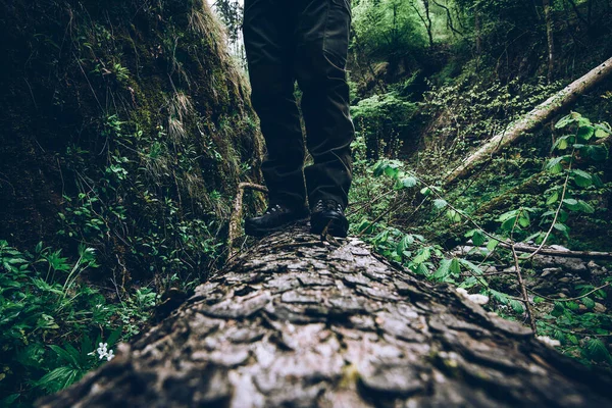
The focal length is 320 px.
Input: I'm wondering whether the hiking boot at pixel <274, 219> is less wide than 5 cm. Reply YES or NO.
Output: NO.
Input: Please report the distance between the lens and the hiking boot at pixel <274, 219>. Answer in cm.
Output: About 127.9 cm from the camera.
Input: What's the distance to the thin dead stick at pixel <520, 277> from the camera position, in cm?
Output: About 106.6 cm.
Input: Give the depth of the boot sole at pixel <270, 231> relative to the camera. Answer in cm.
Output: It's roughly 123.8 cm from the lens.
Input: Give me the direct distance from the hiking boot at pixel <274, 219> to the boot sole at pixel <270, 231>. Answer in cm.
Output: About 5.9 cm apart.
